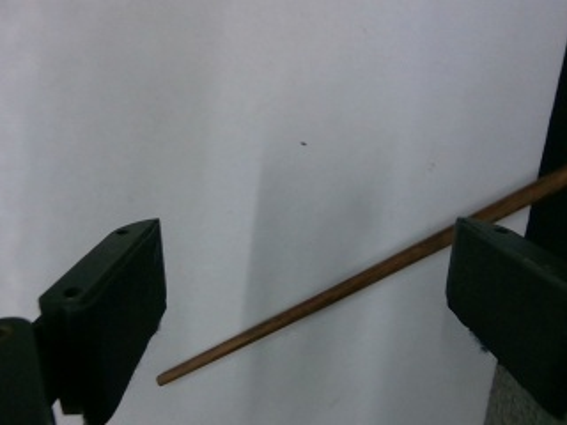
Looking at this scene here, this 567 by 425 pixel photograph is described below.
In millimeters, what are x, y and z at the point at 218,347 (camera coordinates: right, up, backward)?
(-26, -53, -151)

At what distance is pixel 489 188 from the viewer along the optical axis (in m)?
0.134

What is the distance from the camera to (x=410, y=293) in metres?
0.140

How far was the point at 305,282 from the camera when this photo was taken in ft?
0.475

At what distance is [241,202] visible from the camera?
146 millimetres

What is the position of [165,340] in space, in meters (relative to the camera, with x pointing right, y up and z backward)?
(-0.048, -0.052, -0.154)

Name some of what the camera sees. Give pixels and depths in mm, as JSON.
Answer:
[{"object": "thin brown chopstick", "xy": [325, 296], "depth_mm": 143}]

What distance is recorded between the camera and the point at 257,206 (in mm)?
145

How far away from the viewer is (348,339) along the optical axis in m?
0.144

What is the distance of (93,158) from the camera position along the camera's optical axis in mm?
152

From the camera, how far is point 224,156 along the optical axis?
14.6 cm

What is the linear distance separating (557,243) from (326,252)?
79 mm

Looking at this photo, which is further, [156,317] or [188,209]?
[188,209]

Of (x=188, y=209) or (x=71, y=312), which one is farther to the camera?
(x=188, y=209)

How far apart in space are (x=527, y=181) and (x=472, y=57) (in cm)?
4.6

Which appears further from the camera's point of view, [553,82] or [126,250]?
[553,82]

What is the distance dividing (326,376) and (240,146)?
0.093 metres

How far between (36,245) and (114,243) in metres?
0.099
